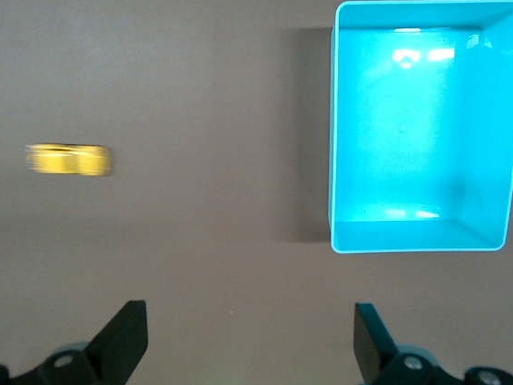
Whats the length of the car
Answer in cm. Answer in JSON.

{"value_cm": 13.8}

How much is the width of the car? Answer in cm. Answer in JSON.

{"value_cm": 4.7}

